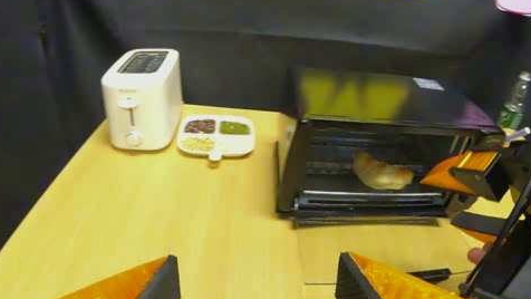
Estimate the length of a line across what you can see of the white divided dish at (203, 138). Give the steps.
True size ~ 14.9 cm
Edges: (176, 138), (254, 138)
Size in pixels = 254 - 176 = 78 px
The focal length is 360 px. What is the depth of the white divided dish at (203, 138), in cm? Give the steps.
Depth = focal length * true size / size in pixels = 360 * 14.9 / 78 = 68.8 cm
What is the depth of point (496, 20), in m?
0.847
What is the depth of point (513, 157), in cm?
24.6
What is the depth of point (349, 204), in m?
0.495
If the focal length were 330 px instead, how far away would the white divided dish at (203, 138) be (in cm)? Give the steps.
Depth = focal length * true size / size in pixels = 330 * 14.9 / 78 = 63.0 cm
